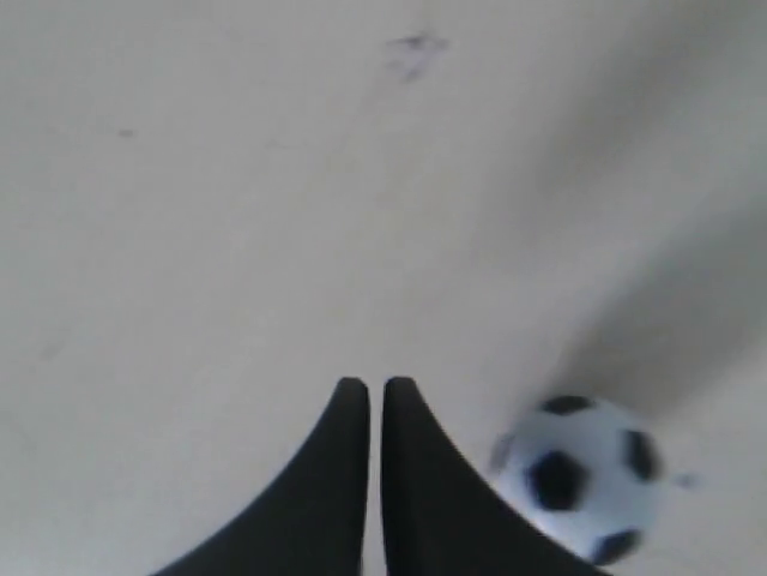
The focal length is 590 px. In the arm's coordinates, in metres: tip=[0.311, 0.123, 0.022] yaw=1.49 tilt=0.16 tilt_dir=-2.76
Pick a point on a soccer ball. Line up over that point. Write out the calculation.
Soccer ball: at (581, 477)
Going straight down, the gripper lands at: (386, 368)
Offset right in the image ~ 0.039 m
Offset up in the image ~ -0.007 m
Image right, in the arm's axes = (cos(yaw), sin(yaw)) = (cos(1.49), sin(1.49)) = (0.081, 0.997)
Image up, in the arm's axes = (-sin(yaw), cos(yaw)) = (-0.997, 0.081)
Move = offset right * image right + offset up * image up = 0.039 * (0.081, 0.997) + (-0.007) * (-0.997, 0.081) = (0.010, 0.038) m
Target = tip + move = (0.311, 0.123) + (0.010, 0.038) = (0.321, 0.161) m
Length of the move = sqrt(0.010**2 + 0.038**2) = 0.039 m
Lined up before the move (within 0.02 m)? 0.039 >= 0.02, so no
